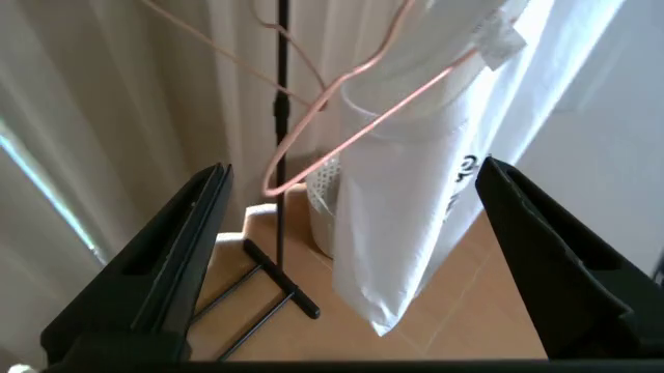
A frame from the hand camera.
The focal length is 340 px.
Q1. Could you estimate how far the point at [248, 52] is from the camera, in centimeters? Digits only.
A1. 91.4

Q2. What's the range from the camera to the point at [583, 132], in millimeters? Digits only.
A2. 1306

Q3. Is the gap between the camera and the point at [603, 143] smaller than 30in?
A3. No

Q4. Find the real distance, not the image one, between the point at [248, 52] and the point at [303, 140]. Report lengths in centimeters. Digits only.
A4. 51.3

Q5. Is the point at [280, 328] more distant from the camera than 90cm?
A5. Yes

